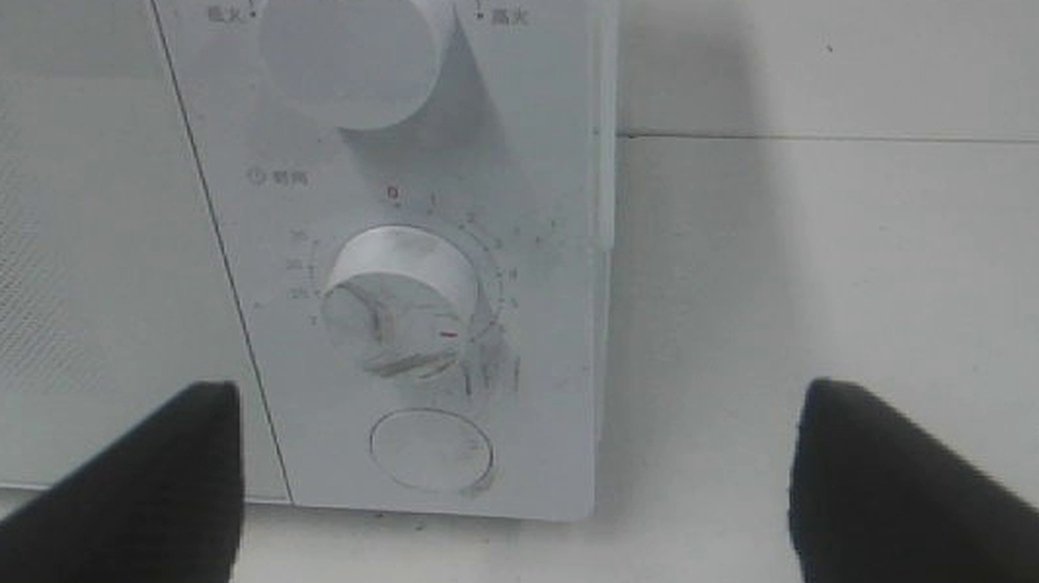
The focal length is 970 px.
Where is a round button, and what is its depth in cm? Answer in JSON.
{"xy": [427, 449], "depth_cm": 28.1}
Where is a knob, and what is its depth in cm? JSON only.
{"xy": [357, 12], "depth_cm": 18.4}
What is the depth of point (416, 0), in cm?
18.3
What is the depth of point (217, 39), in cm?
21.0
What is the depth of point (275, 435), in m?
0.285
